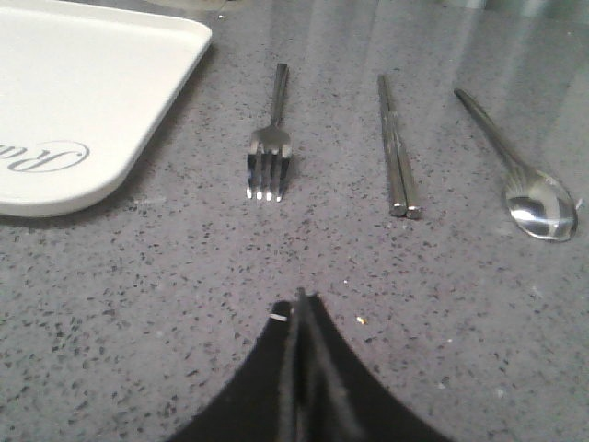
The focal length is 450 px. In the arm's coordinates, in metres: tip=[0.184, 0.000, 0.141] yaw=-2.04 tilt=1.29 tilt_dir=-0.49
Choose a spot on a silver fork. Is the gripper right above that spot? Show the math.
Silver fork: at (271, 151)
Going straight down, the gripper lands at: (293, 415)
Gap right in the image ≈ -0.013 m
Gap up in the image ≈ 0.137 m
Image right, in the arm's axes = (cos(yaw), sin(yaw)) = (cos(-2.04), sin(-2.04)) = (-0.452, -0.892)
Image up, in the arm's axes = (-sin(yaw), cos(yaw)) = (0.892, -0.452)
Move = gap right · image right + gap up · image up = -0.013 · (-0.452, -0.892) + 0.137 · (0.892, -0.452) = (0.128, -0.050) m
New position = tip + move = (0.184, 0.000) + (0.128, -0.050) = (0.312, -0.050) m
Length of the move = √(0.128² + (-0.050)²) = 0.137 m
Lined up (within 0.02 m)? 0.137 ≥ 0.02, so no
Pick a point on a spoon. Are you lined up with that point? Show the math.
Spoon: at (540, 206)
Going straight down, the gripper lands at: (293, 415)
Gap right in the image ≈ 0.133 m
Gap up in the image ≈ 0.125 m
Image right, in the arm's axes = (cos(yaw), sin(yaw)) = (cos(-2.04), sin(-2.04)) = (-0.452, -0.892)
Image up, in the arm's axes = (-sin(yaw), cos(yaw)) = (0.892, -0.452)
Move = gap right · image right + gap up · image up = 0.133 · (-0.452, -0.892) + 0.125 · (0.892, -0.452) = (0.051, -0.175) m
New position = tip + move = (0.184, 0.000) + (0.051, -0.175) = (0.235, -0.175) m
Length of the move = √(0.051² + (-0.175)²) = 0.182 m
Lined up (within 0.02 m)? 0.182 ≥ 0.02, so no
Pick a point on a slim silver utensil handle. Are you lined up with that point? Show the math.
Slim silver utensil handle: at (281, 68)
Going straight down, the gripper lands at: (293, 415)
Gap right in the image ≈ -0.010 m
Gap up in the image ≈ 0.285 m
Image right, in the arm's axes = (cos(yaw), sin(yaw)) = (cos(-2.04), sin(-2.04)) = (-0.452, -0.892)
Image up, in the arm's axes = (-sin(yaw), cos(yaw)) = (0.892, -0.452)
Move = gap right · image right + gap up · image up = -0.010 · (-0.452, -0.892) + 0.285 · (0.892, -0.452) = (0.259, -0.120) m
New position = tip + move = (0.184, 0.000) + (0.259, -0.120) = (0.443, -0.120) m
Length of the move = √(0.259² + (-0.120)²) = 0.285 m
Lined up (within 0.02 m)? 0.285 ≥ 0.02, so no
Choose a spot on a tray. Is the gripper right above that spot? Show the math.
Tray: at (93, 75)
Going straight down, the gripper lands at: (293, 415)
Gap right in the image ≈ -0.137 m
Gap up in the image ≈ 0.229 m
Image right, in the arm's axes = (cos(yaw), sin(yaw)) = (cos(-2.04), sin(-2.04)) = (-0.452, -0.892)
Image up, in the arm's axes = (-sin(yaw), cos(yaw)) = (0.892, -0.452)
Move = gap right · image right + gap up · image up = -0.137 · (-0.452, -0.892) + 0.229 · (0.892, -0.452) = (0.266, 0.019) m
New position = tip + move = (0.184, 0.000) + (0.266, 0.019) = (0.450, 0.019) m
Length of the move = √(0.266² + 0.019²) = 0.267 m
Lined up (within 0.02 m)? 0.267 ≥ 0.02, so no
